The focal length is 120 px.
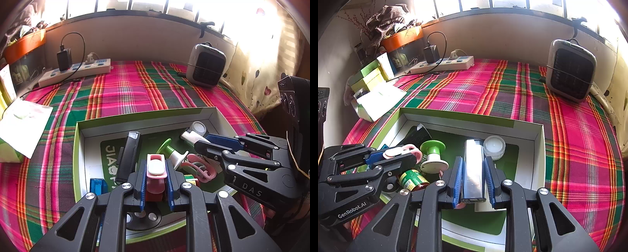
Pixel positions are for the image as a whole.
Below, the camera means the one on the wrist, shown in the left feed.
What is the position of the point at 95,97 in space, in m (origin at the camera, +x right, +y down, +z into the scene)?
(-0.124, -0.071, 0.222)

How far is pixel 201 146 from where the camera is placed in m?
0.146

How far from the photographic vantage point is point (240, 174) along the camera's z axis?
0.075 m

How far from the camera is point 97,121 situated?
0.485 feet

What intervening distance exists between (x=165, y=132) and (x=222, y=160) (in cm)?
10.5

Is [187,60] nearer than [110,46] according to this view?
No

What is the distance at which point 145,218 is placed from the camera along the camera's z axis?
0.094 m

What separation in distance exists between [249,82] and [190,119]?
1.573ft

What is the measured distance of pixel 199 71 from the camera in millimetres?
308

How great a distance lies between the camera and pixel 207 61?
281 mm

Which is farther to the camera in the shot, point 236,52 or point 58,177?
point 236,52

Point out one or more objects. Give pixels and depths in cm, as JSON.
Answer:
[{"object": "black bar", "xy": [129, 157], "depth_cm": 12.8}]

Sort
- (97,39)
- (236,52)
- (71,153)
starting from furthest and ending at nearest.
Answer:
1. (236,52)
2. (97,39)
3. (71,153)

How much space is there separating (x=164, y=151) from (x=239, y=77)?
601 mm

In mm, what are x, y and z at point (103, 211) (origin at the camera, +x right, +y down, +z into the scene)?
(-35, 54, 62)

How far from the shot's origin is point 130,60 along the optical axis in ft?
1.435

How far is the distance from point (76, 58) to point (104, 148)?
48.0 centimetres

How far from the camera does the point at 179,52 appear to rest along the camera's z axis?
1.423ft
